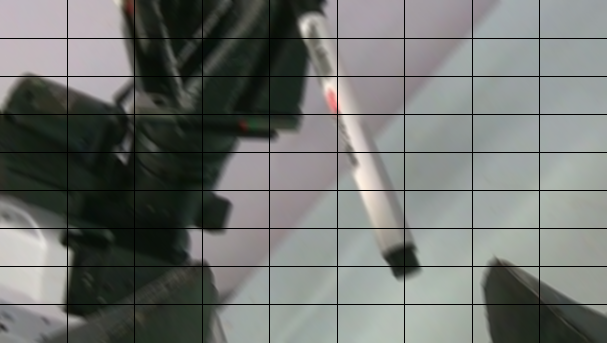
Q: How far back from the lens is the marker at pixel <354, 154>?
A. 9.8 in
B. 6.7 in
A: B
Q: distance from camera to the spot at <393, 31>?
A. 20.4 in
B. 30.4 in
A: B
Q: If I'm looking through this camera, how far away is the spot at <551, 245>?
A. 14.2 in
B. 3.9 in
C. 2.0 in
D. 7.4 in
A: A
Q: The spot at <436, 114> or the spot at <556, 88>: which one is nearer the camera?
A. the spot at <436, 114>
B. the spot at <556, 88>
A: B
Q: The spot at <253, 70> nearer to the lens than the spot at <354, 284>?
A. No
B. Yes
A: B
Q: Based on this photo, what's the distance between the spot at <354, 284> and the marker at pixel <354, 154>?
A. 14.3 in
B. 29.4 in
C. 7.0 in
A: A
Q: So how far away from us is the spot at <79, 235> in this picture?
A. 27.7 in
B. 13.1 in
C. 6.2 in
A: B
